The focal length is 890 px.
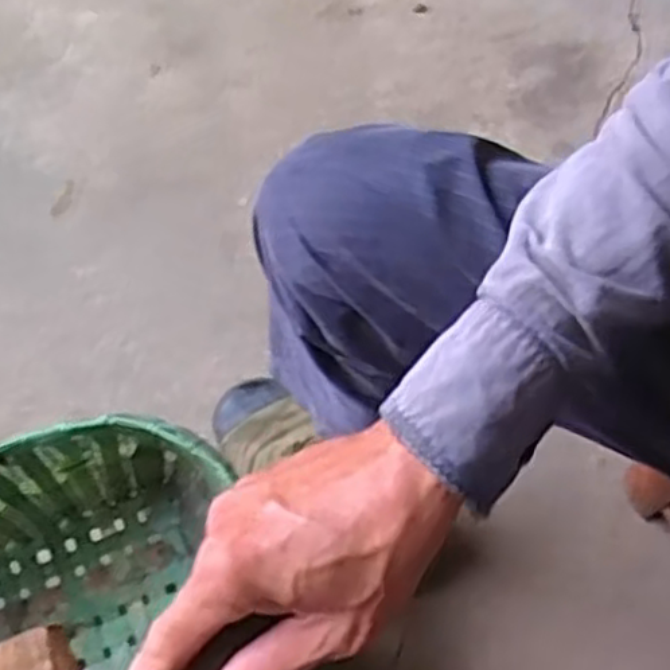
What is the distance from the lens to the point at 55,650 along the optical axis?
532mm

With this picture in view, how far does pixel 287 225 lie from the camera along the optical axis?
18.86 inches

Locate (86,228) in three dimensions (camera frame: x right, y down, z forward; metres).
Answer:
(-0.275, -0.123, 1.040)

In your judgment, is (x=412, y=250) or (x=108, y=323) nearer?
(x=412, y=250)

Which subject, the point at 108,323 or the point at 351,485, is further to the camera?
the point at 108,323

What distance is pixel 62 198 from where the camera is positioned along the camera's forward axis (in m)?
1.05

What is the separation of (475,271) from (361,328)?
73 millimetres

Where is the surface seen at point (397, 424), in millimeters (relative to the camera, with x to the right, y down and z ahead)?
(26, 35, 368)

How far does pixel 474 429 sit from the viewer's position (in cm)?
35.3

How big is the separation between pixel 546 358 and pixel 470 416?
0.128ft

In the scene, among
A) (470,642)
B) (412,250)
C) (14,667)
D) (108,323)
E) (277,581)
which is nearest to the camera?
(277,581)

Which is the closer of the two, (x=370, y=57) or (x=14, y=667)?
(x=14, y=667)

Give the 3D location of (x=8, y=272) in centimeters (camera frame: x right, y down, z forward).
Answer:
(-35.4, -7.3, 103.3)

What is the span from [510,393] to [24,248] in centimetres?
80.6

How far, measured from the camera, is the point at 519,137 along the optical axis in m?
1.05

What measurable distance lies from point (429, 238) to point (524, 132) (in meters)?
0.65

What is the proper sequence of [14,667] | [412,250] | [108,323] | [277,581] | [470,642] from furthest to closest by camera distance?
[108,323], [470,642], [14,667], [412,250], [277,581]

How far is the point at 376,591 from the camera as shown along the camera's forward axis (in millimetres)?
361

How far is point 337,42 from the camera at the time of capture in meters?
1.08

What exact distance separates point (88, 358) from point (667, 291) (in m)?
0.76

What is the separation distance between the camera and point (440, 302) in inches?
18.45

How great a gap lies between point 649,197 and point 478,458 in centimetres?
12.6

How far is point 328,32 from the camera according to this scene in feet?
3.58
